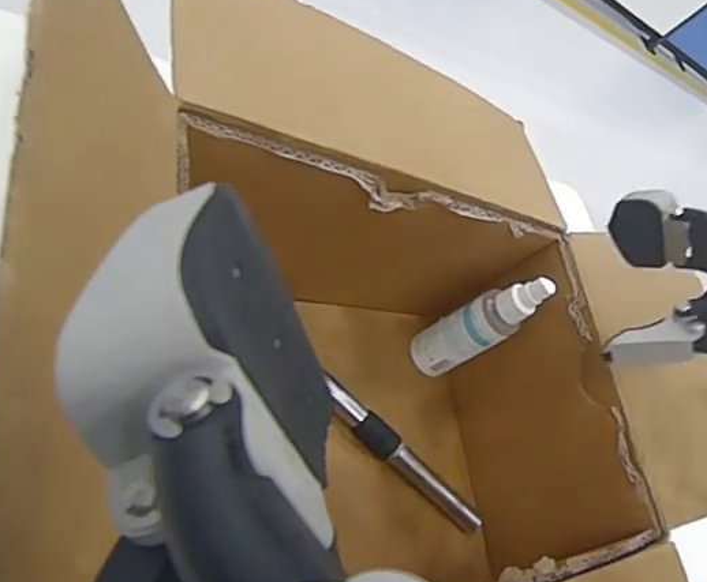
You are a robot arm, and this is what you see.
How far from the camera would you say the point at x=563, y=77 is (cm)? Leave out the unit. 273.3
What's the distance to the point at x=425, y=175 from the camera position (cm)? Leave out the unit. 41.8
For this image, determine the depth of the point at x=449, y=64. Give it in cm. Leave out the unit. 216.8
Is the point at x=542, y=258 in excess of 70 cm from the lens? No.
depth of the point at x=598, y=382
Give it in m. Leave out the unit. 0.454
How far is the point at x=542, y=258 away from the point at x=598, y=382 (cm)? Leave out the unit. 10.6
